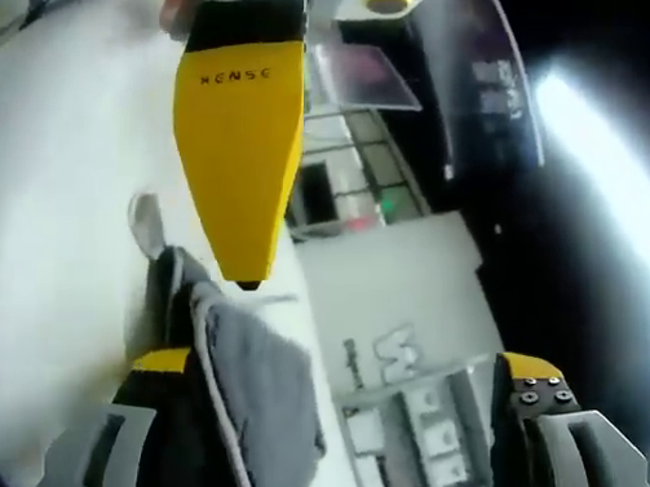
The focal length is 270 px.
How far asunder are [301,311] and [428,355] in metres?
2.256

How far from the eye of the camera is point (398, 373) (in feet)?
8.054

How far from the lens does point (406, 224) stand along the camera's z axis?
9.910ft

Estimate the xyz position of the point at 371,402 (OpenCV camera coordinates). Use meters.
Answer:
(0.428, 1.556, 2.332)

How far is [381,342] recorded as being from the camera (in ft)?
8.587

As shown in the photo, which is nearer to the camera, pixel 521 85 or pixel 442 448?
pixel 521 85

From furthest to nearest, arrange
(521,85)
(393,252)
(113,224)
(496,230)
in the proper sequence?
(393,252), (496,230), (521,85), (113,224)

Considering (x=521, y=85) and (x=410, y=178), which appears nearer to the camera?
(x=521, y=85)

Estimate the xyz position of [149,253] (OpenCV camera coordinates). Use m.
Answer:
(-0.092, 0.006, 0.123)

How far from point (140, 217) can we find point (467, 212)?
3.496m

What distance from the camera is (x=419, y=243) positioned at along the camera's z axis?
9.697 feet

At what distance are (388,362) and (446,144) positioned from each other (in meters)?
2.434

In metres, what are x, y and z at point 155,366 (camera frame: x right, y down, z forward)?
(-0.063, 0.046, 0.080)

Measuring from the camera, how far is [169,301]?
0.121m

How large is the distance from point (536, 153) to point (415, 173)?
353.0 centimetres

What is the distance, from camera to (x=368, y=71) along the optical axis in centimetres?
58.7

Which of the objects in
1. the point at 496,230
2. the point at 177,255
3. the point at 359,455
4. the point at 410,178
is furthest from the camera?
the point at 410,178

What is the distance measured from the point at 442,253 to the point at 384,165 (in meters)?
1.925

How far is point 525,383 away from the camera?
0.069m

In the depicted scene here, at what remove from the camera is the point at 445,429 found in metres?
1.612

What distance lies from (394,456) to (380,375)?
913 millimetres

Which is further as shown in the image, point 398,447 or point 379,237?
point 379,237

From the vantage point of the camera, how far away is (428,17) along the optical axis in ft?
1.662
